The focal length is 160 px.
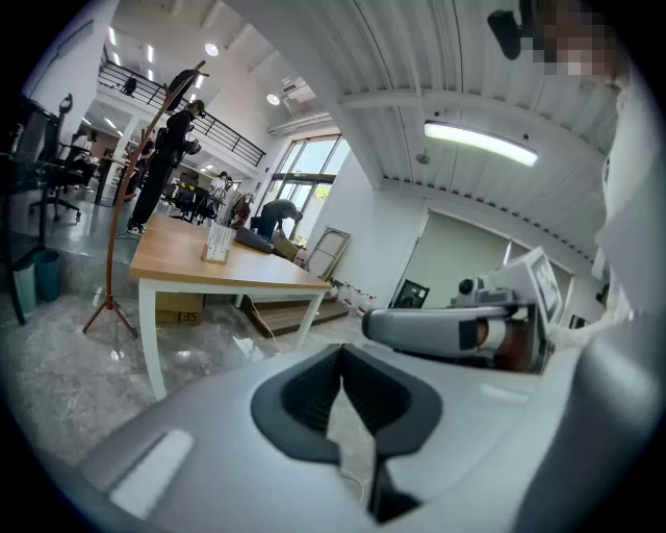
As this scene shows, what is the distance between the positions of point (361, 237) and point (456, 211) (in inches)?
76.25

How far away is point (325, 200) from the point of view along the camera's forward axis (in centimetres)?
380.6

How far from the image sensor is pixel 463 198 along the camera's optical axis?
233.4 centimetres

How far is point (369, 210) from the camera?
10.554 ft

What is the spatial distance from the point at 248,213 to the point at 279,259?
191.35 inches

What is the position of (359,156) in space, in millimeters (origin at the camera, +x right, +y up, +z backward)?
(424, 1890, -2362)

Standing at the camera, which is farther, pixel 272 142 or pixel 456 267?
pixel 272 142

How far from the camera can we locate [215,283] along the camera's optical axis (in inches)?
17.79

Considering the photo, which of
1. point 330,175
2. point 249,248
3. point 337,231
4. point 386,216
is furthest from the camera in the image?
point 330,175

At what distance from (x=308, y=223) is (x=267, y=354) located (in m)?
3.64

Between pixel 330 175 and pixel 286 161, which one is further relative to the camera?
pixel 286 161

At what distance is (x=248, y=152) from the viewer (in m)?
4.82

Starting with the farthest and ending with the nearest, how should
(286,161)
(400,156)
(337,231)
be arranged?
(286,161) → (337,231) → (400,156)

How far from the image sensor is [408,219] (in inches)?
111.68

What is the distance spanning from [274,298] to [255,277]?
1096 millimetres

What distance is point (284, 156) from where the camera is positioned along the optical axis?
200.20 inches

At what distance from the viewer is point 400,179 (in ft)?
9.42

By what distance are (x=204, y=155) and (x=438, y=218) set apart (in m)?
7.45

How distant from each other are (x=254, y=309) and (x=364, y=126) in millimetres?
2794

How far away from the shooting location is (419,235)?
2.83m

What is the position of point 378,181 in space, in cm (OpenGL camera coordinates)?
(91.1, 178.2, -300.1)

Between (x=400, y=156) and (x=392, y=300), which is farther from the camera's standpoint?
(x=392, y=300)

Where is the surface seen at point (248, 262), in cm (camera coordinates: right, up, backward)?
(-44.8, 1.9, -75.3)
